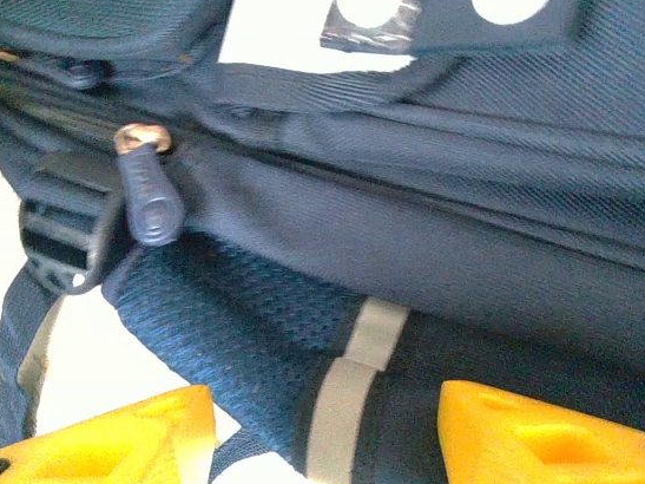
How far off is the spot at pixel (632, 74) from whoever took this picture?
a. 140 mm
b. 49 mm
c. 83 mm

c

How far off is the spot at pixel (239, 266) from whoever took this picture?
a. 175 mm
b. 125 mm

b

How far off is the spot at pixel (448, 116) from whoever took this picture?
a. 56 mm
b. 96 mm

b

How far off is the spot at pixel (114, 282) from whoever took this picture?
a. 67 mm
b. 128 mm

b

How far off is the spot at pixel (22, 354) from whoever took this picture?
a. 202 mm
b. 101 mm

a

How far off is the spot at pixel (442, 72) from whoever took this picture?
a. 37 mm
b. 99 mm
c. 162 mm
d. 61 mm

b

